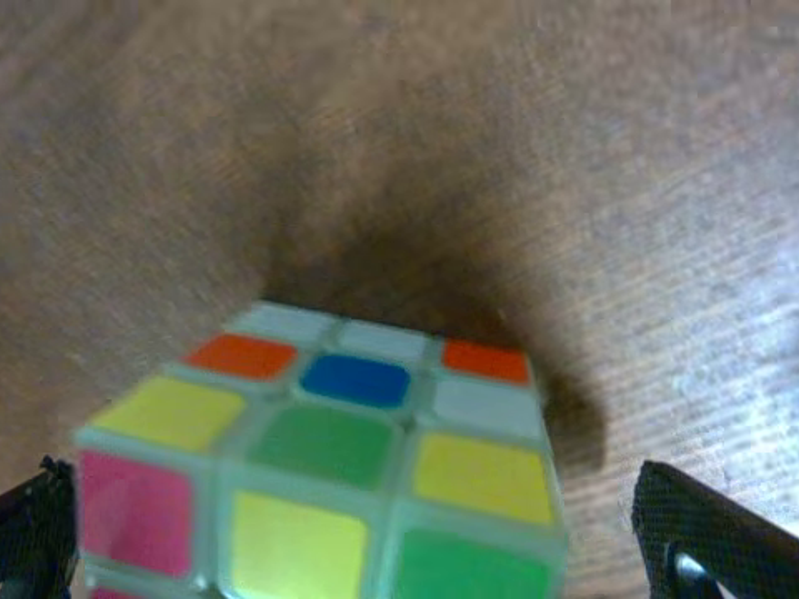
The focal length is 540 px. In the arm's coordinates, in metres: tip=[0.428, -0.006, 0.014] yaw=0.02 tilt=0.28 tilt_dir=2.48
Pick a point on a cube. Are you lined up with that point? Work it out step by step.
Cube: pixel (335, 466)
Where the gripper would land: (370, 431)
Offset right in the picture ≈ 0.004 m
Offset up in the picture ≈ 0.023 m (as if seen from straight overhead; perspective puts the point's pixel below the landing spot)
Picture right, in the arm's axes = (cos(yaw), sin(yaw)) = (cos(0.02), sin(0.02)) = (1.000, 0.020)
Picture up, in the arm's axes = (-sin(yaw), cos(yaw)) = (-0.020, 1.000)
Move = offset right * picture right + offset up * picture up = 0.004 * (1.000, 0.020) + 0.023 * (-0.020, 1.000) = (0.004, 0.023) m
Target = tip + move = (0.428, -0.006) + (0.004, 0.023) = (0.432, 0.017) m
Length of the move = sqrt(0.004^2 + 0.023^2) = 0.023 m
Lined up (within 0.02 m)? 0.023 >= 0.02, so no
